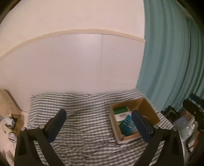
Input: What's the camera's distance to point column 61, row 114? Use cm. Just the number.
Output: 9.3
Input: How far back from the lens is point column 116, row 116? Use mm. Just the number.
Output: 347
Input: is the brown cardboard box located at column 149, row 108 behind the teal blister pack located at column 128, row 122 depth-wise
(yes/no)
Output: Yes.
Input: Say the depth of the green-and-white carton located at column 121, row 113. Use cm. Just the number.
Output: 35.9
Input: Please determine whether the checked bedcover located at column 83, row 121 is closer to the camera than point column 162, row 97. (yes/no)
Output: Yes.
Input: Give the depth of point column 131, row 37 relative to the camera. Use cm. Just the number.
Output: 41.4
